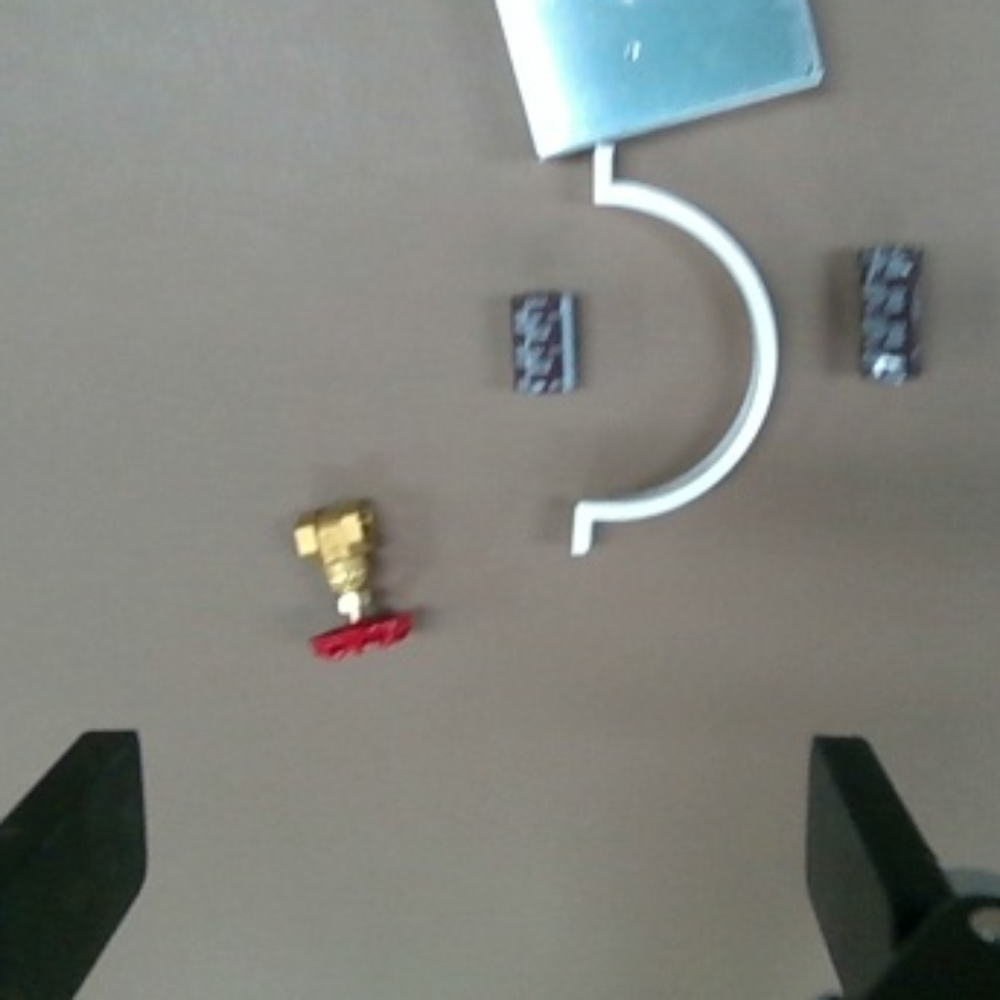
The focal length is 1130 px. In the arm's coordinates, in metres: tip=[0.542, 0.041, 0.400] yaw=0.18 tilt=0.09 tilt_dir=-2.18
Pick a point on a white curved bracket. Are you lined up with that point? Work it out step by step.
White curved bracket: at (631, 196)
Spot straight below the gripper: (573, 379)
Gap right in the image ≈ 0.029 m
Gap up in the image ≈ 0.087 m
Image right, in the arm's axes = (cos(yaw), sin(yaw)) = (cos(0.18), sin(0.18)) = (0.984, 0.179)
Image up, in the arm's axes = (-sin(yaw), cos(yaw)) = (-0.179, 0.984)
Move = gap right × image right + gap up × image up = 0.029 × (0.984, 0.179) + 0.087 × (-0.179, 0.984) = (0.013, 0.091) m
Goal = tip + move = (0.542, 0.041) + (0.013, 0.091) = (0.555, 0.132) m
Distance to move = √(0.013² + 0.091²) = 0.092 m
Lined up (within 0.02 m)? 0.092 ≥ 0.02, so no
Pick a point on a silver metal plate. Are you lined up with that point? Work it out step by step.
Silver metal plate: at (657, 1)
Spot straight below the gripper: (573, 379)
Gap right in the image ≈ 0.041 m
Gap up in the image ≈ 0.171 m
Image right, in the arm's axes = (cos(yaw), sin(yaw)) = (cos(0.18), sin(0.18)) = (0.984, 0.179)
Image up, in the arm's axes = (-sin(yaw), cos(yaw)) = (-0.179, 0.984)
Move = gap right × image right + gap up × image up = 0.041 × (0.984, 0.179) + 0.171 × (-0.179, 0.984) = (0.010, 0.176) m
Goal = tip + move = (0.542, 0.041) + (0.010, 0.176) = (0.552, 0.217) m
Distance to move = √(0.010² + 0.176²) = 0.176 m
Lined up (within 0.02 m)? 0.176 ≥ 0.02, so no
